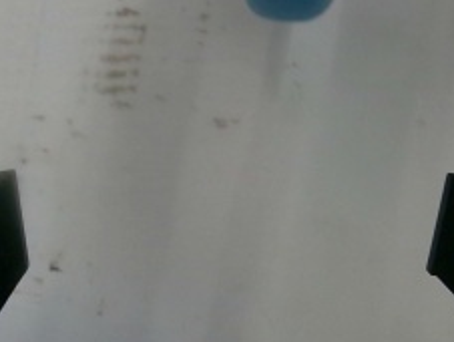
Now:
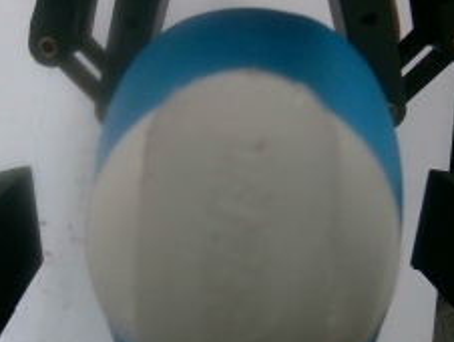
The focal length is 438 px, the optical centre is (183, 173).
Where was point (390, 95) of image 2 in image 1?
out of view
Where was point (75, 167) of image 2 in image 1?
[77, 60]
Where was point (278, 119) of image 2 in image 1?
out of view
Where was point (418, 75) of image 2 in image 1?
moved
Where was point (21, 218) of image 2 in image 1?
on the gripper
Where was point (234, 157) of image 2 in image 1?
out of view
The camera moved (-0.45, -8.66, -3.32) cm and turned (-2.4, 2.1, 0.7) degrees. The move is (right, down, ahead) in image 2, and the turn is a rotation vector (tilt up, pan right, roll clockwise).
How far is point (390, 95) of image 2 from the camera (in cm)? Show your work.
In image 1: out of view, so can't triangulate
Depth by eye ≈ 9.0 cm
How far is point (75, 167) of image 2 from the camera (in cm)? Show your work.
In image 1: (77, 60)
Lens distortion: small
Without the rotation = (77, 60) rotated by (2.4, -2.1, -0.7) degrees = (57, 40)
Shift in y = 40 − 167 = -127 px
Pixels from centre = 40 − 173 = -133 px
Depth = (focal length × move down − pixels from centre × move ahead) ÷ shift = (438 × (-8.66) − (-133) × (-3.32)) ÷ (-127) = (-3793.08 − 441.56) ÷ (-127) = -4234.64 ÷ (-127) = 33.3 cm
